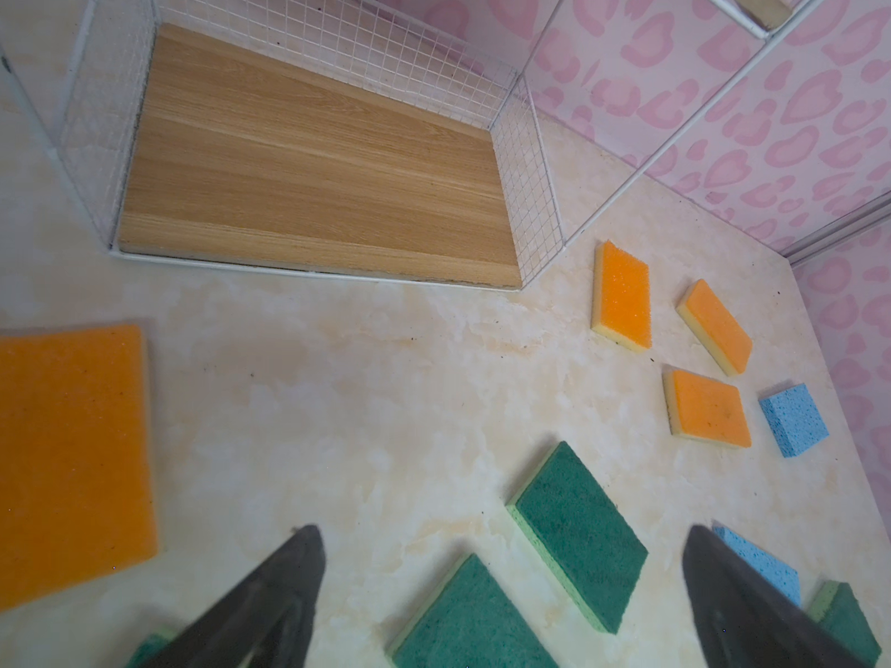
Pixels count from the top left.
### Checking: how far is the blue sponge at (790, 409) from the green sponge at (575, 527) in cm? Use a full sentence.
As the crow flies, the blue sponge at (790, 409) to the green sponge at (575, 527) is 42.1 cm.

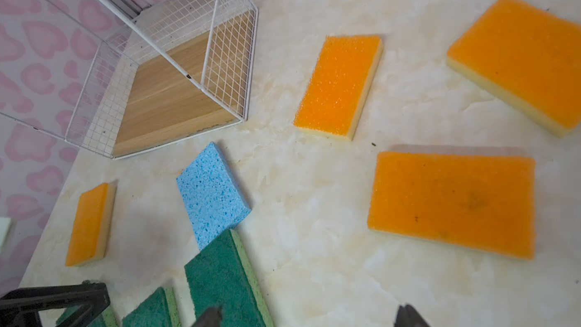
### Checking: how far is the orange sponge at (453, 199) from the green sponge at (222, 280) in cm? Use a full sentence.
As the crow flies, the orange sponge at (453, 199) to the green sponge at (222, 280) is 23.6 cm.

